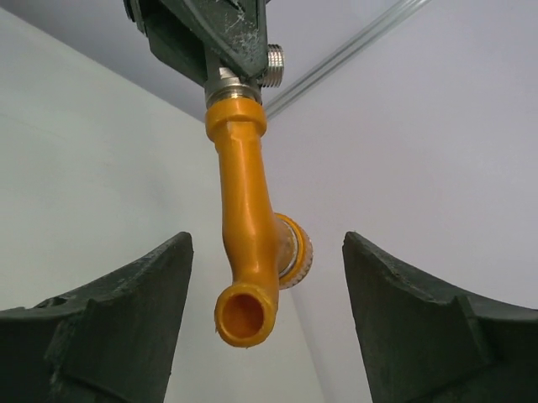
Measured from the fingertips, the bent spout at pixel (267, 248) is 3 centimetres away.
